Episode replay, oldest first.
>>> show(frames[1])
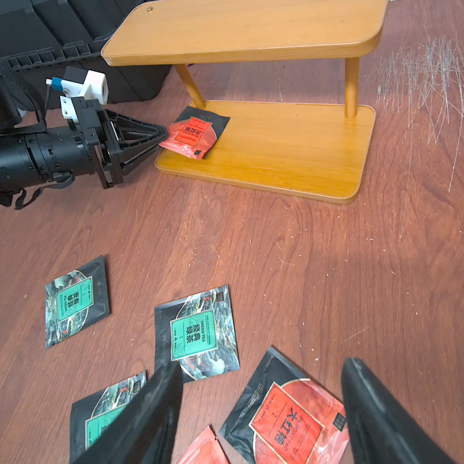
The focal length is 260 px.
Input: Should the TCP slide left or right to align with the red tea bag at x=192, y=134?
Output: left
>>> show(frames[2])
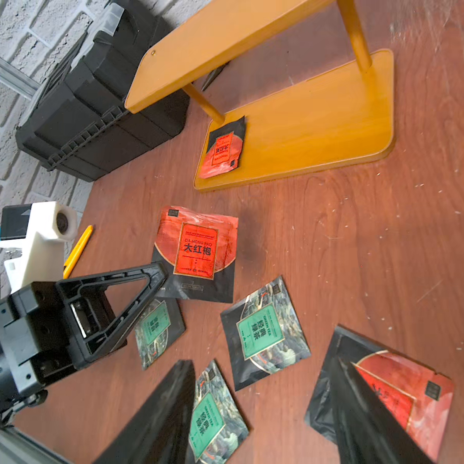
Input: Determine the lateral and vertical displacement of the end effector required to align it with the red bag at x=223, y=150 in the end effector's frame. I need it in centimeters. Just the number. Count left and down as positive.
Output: [+6.7, -0.6]
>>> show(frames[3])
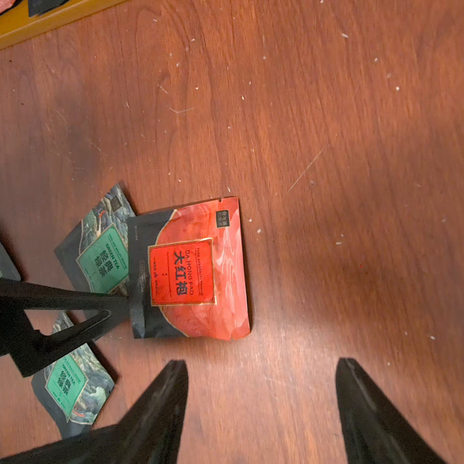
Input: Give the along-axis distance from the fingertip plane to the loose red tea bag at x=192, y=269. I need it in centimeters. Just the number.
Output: 7.4
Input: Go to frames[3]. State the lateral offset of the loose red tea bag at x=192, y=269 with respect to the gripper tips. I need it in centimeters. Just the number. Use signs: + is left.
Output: +4.6
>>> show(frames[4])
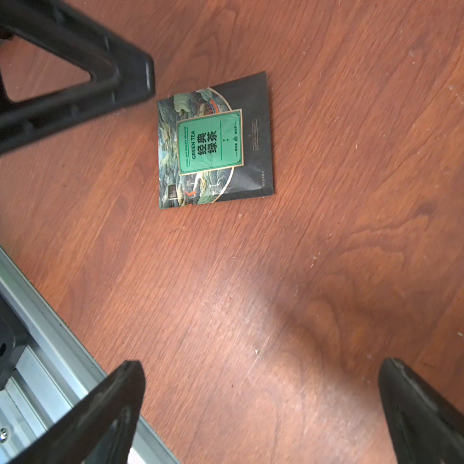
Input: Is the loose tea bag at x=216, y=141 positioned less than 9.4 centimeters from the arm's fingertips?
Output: no
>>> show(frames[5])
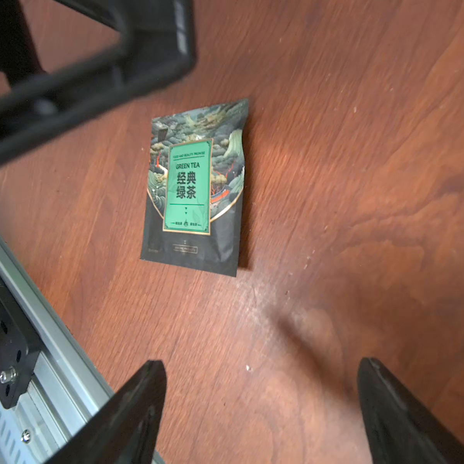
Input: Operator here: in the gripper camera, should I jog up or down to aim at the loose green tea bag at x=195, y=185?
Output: up
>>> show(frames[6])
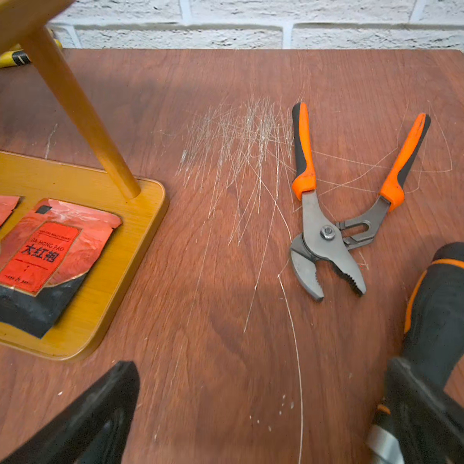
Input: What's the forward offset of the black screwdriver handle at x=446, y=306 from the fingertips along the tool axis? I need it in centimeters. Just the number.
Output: 5.3
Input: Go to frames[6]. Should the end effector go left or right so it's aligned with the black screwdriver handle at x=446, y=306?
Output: right
